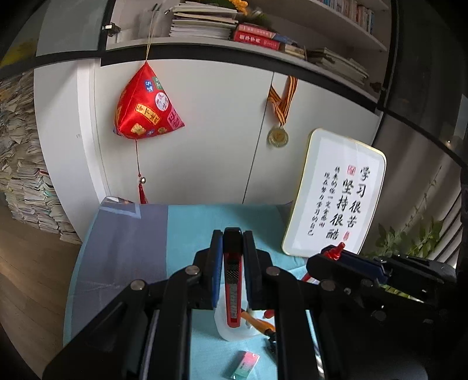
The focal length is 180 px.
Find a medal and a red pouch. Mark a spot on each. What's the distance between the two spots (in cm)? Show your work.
Medal: at (278, 136), depth ≈ 52.5 cm
Red pouch: at (146, 108), depth ≈ 31.2 cm
Gap in the image plane ≈ 31.7 cm
Depth gap = 52.5 - 31.2 = 21.3 cm
Total distance = √(gap in the image plane² + depth gap²) = √(31.7² + 21.3²) = 38.2 cm
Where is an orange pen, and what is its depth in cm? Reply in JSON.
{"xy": [257, 321], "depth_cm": 13.5}
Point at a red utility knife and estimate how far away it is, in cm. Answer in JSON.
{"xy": [233, 280], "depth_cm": 11.8}
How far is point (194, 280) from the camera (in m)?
0.072
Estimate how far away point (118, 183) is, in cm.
53.6
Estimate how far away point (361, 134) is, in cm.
57.0
